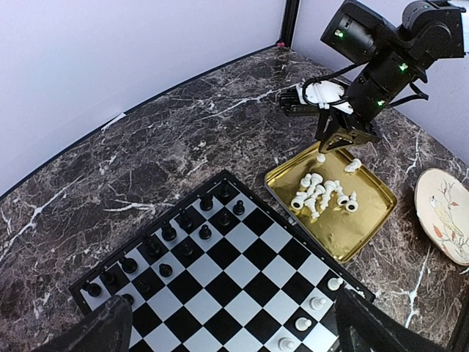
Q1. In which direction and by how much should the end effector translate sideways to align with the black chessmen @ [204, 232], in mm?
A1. 33 millimeters to the left

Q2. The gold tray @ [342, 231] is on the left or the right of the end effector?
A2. right

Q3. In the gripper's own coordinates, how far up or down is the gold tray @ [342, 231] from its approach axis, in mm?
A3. 121 millimeters down

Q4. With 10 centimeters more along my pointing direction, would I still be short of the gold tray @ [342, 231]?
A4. yes

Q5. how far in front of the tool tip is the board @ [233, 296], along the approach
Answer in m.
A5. about 0.126 meters

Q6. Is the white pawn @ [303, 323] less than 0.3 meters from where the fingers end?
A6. yes

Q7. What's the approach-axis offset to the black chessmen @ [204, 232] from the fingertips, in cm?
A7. about 18.7 centimeters

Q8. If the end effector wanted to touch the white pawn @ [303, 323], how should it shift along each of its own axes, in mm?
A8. 83 millimeters to the right, 163 millimeters down, 94 millimeters forward

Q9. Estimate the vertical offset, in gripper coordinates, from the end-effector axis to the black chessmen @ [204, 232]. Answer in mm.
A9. 99 millimeters down

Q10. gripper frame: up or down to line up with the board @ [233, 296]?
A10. down

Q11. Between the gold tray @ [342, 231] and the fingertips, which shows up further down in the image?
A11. the fingertips

